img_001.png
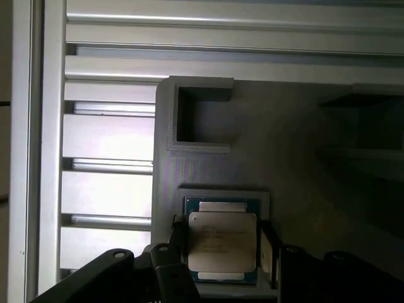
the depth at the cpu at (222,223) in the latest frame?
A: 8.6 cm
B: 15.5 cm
B: 15.5 cm
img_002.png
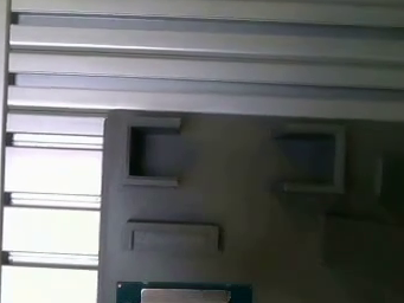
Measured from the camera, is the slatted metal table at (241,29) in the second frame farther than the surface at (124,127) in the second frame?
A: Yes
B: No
A: Yes
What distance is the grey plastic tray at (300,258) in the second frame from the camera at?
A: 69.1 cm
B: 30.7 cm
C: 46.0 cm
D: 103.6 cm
B: 30.7 cm
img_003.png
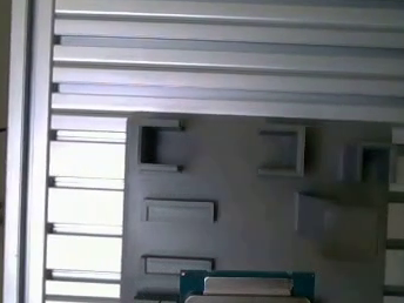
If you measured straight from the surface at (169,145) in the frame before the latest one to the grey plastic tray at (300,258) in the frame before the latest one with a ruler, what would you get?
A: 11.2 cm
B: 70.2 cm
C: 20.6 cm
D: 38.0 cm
A: 11.2 cm
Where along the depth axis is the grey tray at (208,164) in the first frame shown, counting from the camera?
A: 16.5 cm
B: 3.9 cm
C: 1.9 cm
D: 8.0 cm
A: 16.5 cm
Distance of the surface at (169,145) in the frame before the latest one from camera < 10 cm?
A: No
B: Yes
A: No
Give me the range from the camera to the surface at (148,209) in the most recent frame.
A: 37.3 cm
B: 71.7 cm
A: 37.3 cm
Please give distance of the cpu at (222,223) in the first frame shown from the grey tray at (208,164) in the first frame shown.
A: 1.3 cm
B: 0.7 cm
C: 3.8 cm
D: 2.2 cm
C: 3.8 cm
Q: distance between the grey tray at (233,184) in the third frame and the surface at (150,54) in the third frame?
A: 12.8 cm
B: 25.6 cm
A: 12.8 cm
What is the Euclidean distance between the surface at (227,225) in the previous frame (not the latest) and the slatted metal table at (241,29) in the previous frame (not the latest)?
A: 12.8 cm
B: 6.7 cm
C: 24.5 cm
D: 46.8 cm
A: 12.8 cm
